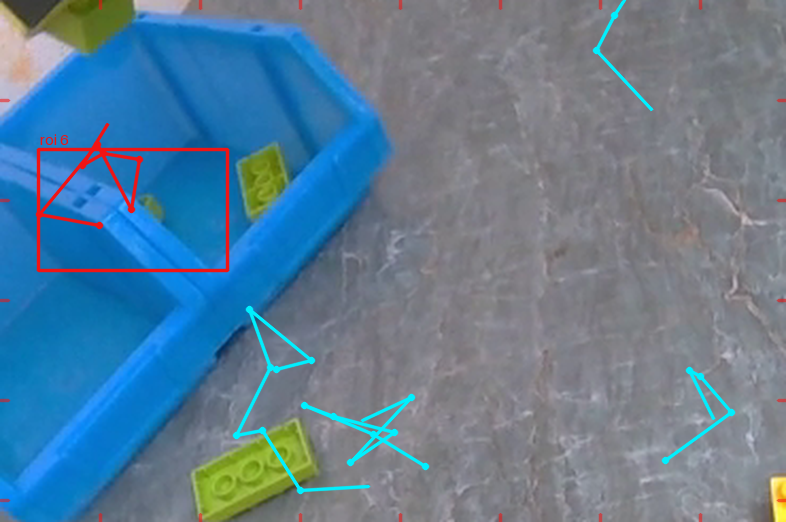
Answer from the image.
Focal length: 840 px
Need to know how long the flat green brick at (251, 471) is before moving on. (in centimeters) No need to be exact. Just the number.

7

